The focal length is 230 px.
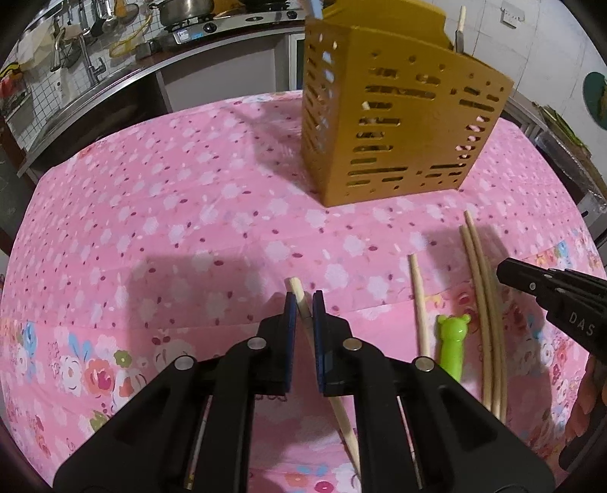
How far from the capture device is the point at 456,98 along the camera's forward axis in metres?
0.107

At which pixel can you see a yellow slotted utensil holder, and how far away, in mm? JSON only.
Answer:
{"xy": [398, 125], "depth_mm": 123}

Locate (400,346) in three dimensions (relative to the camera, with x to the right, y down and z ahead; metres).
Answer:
(0.059, 0.064, 0.125)

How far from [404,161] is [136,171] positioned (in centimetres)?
25.5

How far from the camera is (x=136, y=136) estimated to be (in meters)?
0.233

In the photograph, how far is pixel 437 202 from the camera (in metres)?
0.185

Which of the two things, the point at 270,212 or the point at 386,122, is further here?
the point at 270,212

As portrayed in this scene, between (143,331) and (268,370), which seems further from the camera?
(143,331)

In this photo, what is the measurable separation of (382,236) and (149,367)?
0.605 feet

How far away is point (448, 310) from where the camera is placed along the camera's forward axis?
0.445 feet

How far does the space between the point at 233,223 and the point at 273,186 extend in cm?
4.5

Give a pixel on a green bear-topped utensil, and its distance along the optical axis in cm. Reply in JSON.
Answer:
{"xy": [452, 341], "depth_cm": 11.6}

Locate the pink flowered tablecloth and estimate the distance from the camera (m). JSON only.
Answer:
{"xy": [171, 212], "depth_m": 0.168}

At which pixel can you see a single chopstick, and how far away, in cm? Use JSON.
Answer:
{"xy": [419, 303], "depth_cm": 13.7}

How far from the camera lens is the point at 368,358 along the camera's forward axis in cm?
6.6

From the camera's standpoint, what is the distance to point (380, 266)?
0.498ft

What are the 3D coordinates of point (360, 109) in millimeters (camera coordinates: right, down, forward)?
(31, -71, 109)

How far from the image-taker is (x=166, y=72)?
0.563 m

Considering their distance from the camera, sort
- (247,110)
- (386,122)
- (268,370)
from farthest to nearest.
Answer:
(247,110) → (386,122) → (268,370)

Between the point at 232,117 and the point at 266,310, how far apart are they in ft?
0.723

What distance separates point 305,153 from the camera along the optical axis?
7.69 inches

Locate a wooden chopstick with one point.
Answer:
(298, 290)
